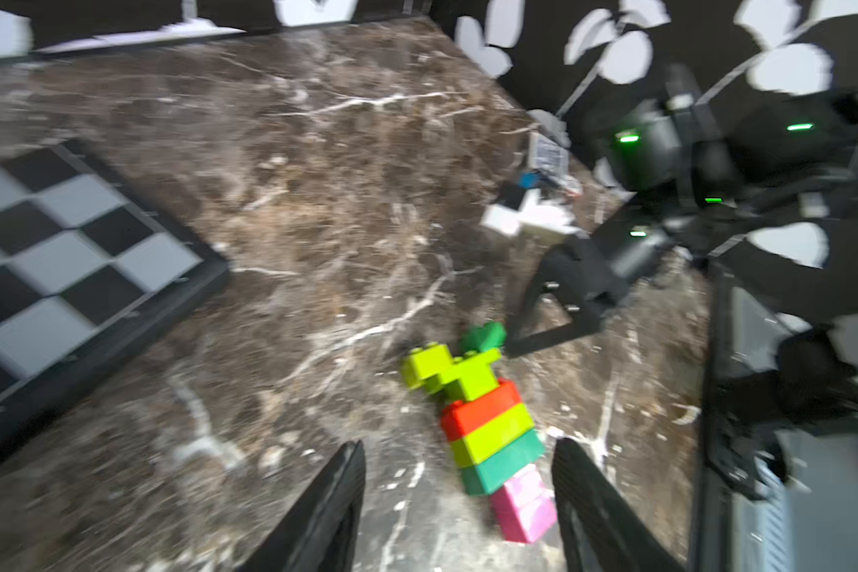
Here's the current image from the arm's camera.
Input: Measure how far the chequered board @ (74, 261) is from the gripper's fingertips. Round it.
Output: Around 0.26 m.
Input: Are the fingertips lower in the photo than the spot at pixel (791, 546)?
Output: No.
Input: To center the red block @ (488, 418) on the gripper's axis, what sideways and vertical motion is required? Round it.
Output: Right: 0.03 m; down: 0.14 m.
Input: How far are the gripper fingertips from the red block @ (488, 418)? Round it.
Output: Around 0.19 m.
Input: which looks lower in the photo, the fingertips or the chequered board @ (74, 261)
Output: The fingertips.
